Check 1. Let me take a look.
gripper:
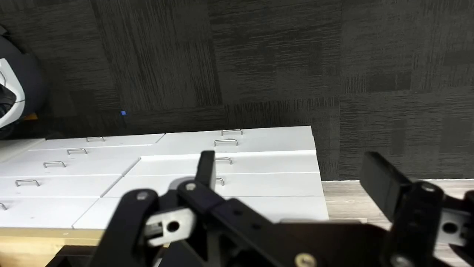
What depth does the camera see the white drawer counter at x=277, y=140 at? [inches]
The white drawer counter at x=277, y=140 sits about 49.0 inches away.
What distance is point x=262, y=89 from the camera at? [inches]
It's about 57.6 inches away.
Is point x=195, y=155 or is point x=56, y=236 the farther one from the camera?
It's point x=195, y=155.
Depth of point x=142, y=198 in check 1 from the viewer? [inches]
Roughly 4.1 inches from the viewpoint.
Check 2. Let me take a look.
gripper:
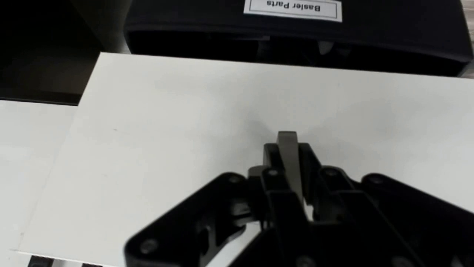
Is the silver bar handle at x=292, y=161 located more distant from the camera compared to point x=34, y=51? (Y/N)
N
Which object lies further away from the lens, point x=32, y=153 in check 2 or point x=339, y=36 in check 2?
It's point x=32, y=153 in check 2.
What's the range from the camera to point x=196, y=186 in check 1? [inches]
Close to 4.6 inches.
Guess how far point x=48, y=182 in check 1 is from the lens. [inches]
45.9 inches, roughly.
